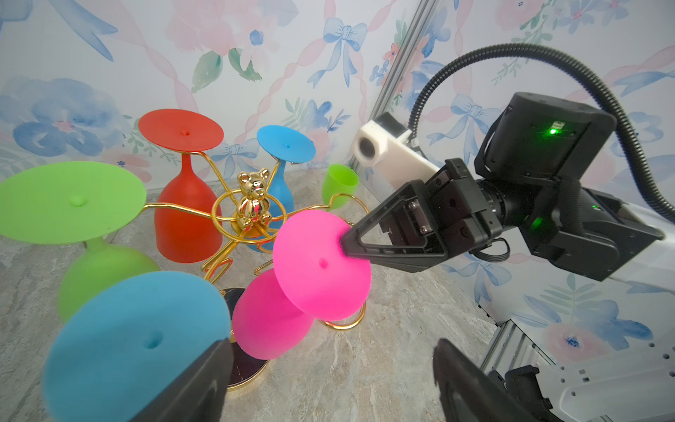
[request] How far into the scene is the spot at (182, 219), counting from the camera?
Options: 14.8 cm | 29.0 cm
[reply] 29.0 cm
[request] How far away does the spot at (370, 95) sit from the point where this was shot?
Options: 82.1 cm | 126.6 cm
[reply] 82.1 cm
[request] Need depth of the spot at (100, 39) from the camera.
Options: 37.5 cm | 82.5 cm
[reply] 37.5 cm
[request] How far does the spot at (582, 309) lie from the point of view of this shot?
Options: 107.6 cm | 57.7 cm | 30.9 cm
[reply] 57.7 cm
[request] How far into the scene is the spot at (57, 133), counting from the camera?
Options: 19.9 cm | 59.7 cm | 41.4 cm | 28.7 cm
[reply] 41.4 cm
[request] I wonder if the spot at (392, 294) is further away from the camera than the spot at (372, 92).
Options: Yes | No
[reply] No
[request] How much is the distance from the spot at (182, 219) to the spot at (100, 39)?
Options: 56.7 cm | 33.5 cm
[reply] 33.5 cm
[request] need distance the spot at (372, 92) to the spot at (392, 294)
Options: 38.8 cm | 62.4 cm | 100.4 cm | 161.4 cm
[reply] 62.4 cm
